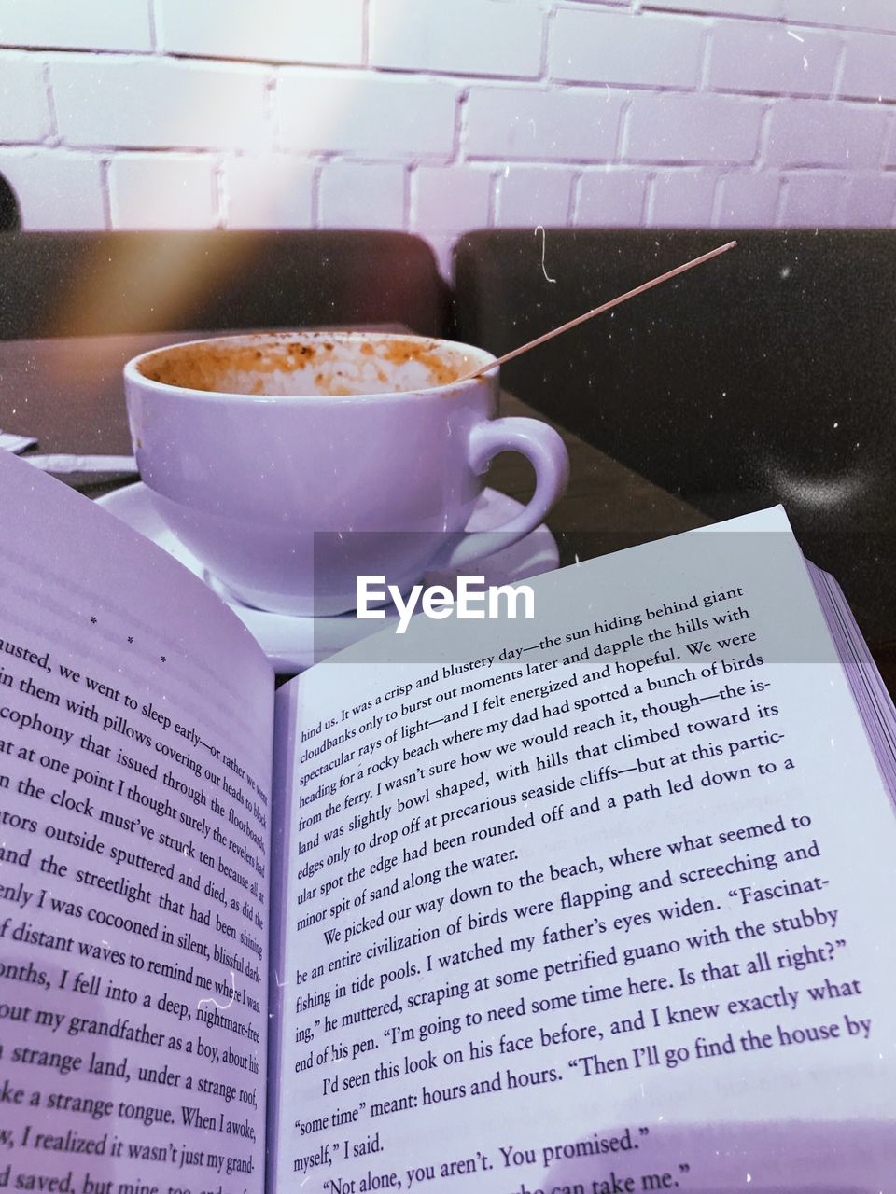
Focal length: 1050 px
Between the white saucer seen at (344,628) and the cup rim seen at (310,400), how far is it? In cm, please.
It comes to 7.0 cm.

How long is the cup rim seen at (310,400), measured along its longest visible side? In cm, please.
I make the cup rim seen at (310,400) about 11.0 cm.

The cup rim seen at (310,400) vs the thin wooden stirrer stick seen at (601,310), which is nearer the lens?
The cup rim is nearer.

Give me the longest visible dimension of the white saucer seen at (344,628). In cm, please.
I'd put the white saucer seen at (344,628) at 14.7 cm.

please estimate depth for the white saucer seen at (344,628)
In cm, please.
Maybe 31.5 cm.

